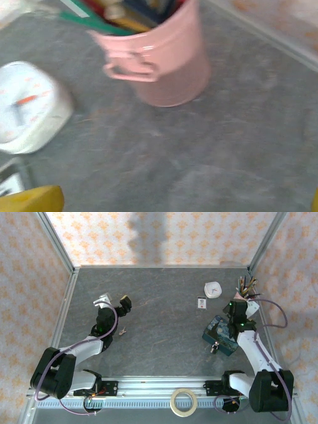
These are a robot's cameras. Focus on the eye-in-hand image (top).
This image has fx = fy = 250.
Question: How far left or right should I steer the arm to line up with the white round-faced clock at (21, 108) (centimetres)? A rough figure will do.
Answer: left by 18

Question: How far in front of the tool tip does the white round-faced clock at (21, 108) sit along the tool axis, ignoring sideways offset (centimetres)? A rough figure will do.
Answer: 17

